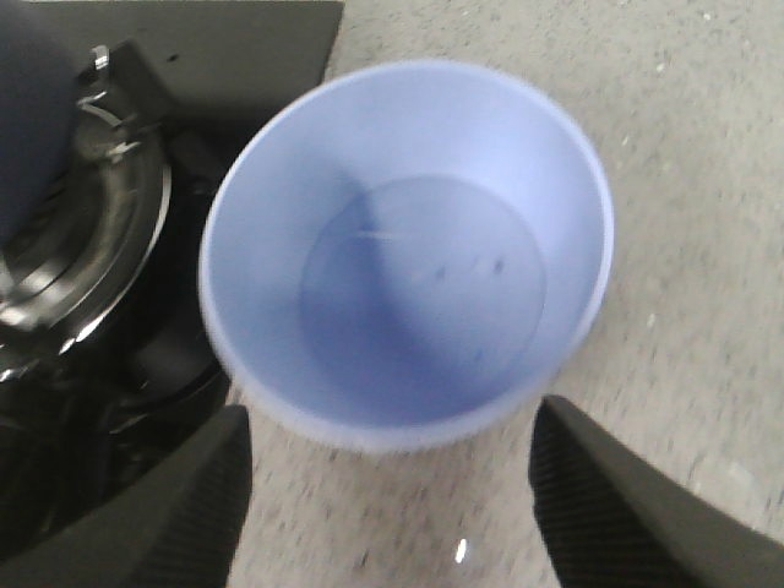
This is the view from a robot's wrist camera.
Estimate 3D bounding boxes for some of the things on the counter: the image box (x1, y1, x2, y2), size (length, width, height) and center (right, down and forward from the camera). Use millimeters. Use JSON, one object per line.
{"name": "blue plastic bowl", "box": [200, 60, 614, 451], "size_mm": [148, 147, 75], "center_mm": [9, -9, 249]}

